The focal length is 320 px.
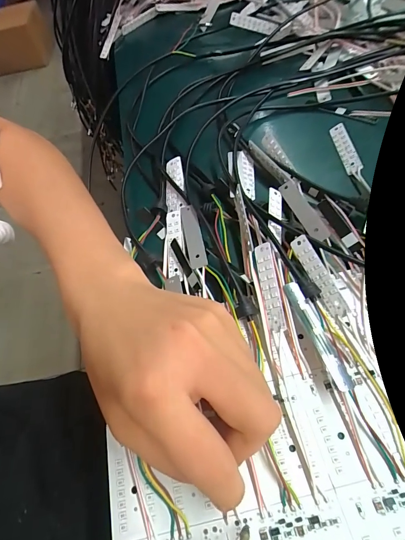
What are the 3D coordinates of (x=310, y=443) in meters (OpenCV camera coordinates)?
(0.058, 0.094, 0.172)

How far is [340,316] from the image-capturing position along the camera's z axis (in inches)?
7.88

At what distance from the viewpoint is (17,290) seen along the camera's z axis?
3.768 ft

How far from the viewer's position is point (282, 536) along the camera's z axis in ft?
0.502

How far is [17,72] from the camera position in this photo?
190.6 centimetres

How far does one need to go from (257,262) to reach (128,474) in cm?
14.6

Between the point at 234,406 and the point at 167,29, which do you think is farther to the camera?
the point at 167,29

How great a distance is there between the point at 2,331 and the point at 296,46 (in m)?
1.210

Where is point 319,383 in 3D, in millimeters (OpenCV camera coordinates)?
(69, 66, 186)

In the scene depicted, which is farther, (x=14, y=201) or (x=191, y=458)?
(x=14, y=201)

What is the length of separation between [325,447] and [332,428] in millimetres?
10

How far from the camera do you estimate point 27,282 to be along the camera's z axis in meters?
1.150

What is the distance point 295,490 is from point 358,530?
0.031m

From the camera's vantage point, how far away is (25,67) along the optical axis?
1890mm

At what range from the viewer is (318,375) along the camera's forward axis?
0.618 feet

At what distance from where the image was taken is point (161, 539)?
0.519ft

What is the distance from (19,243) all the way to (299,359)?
1.164 metres

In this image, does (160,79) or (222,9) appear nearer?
(160,79)

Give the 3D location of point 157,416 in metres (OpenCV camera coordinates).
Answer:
(-0.017, 0.055, 0.120)

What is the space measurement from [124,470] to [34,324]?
111.2cm

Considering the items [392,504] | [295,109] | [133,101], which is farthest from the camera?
[133,101]

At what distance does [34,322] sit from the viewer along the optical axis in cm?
113.8

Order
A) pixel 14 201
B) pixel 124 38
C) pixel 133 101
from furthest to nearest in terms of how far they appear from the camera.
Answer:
pixel 124 38 > pixel 133 101 > pixel 14 201
